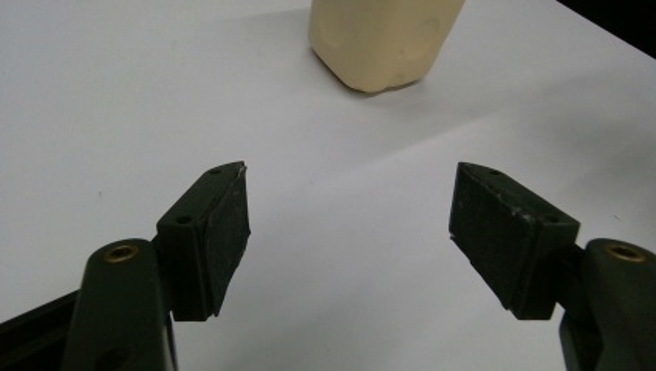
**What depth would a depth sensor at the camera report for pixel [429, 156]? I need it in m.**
roughly 0.224 m

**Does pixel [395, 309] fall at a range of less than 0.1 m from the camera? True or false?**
false

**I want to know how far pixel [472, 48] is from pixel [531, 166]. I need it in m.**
roughly 0.149 m

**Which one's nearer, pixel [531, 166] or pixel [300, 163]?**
pixel [300, 163]

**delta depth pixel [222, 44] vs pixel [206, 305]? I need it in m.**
roughly 0.181 m

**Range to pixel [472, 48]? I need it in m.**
roughly 0.327 m

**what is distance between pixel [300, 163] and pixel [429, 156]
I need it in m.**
roughly 0.087 m

